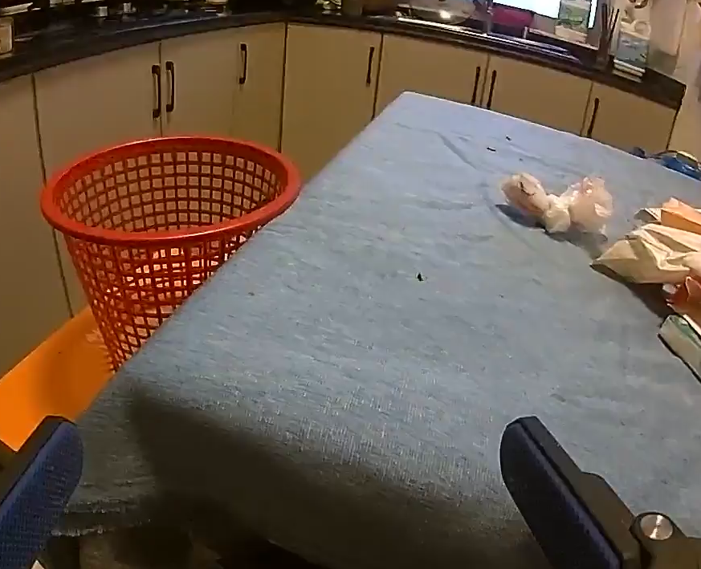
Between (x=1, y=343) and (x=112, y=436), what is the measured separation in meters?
0.782

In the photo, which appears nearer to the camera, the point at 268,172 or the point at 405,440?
the point at 405,440

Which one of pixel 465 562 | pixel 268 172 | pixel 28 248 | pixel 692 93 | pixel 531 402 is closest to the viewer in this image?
pixel 465 562

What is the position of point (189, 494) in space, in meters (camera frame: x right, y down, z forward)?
(-0.074, 0.100, 0.208)

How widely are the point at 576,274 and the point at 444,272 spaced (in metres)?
0.110

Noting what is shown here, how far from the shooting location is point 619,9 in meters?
1.618

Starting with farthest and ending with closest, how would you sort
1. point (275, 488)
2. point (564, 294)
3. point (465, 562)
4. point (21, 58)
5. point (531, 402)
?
point (21, 58)
point (564, 294)
point (531, 402)
point (275, 488)
point (465, 562)

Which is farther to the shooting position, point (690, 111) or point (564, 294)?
point (690, 111)

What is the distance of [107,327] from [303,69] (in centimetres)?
154.6

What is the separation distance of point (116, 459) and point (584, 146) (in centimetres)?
73.3

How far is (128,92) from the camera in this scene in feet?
3.078

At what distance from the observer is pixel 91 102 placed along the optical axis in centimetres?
83.0

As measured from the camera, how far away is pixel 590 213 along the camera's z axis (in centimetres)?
36.6

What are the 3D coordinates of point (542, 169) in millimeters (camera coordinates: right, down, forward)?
(225, -131, 532)

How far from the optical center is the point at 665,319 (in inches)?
11.82

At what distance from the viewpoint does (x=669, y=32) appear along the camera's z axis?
1404 millimetres

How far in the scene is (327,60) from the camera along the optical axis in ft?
5.376

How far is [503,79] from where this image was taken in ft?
4.961

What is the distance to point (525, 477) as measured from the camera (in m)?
0.099

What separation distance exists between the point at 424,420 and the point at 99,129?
3.118 ft

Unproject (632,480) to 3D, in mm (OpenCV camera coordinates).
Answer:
(128, 86, 181)

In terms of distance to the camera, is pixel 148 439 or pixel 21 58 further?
pixel 21 58

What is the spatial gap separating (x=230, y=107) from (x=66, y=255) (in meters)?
0.740
